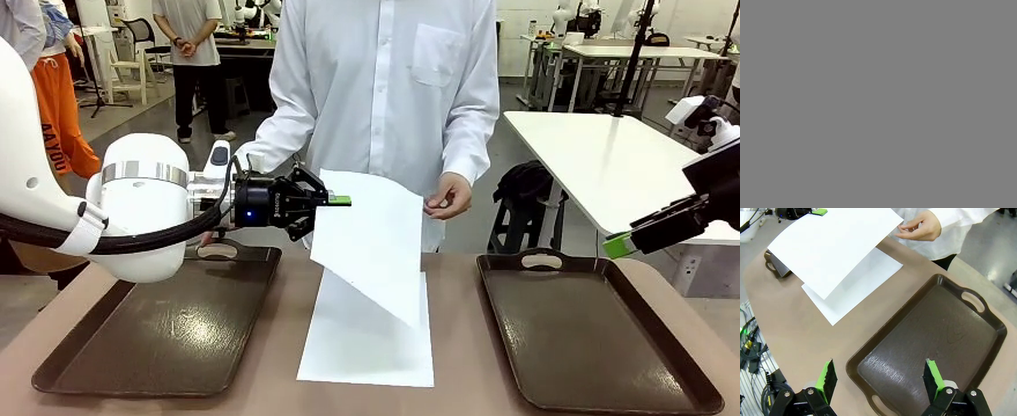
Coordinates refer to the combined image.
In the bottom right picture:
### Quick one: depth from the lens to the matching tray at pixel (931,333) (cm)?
41.0 centimeters or so.

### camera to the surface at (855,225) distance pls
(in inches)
Maybe 13.7 inches.

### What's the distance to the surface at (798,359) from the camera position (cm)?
Depth: 42.0 centimeters.

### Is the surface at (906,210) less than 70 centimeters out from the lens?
yep

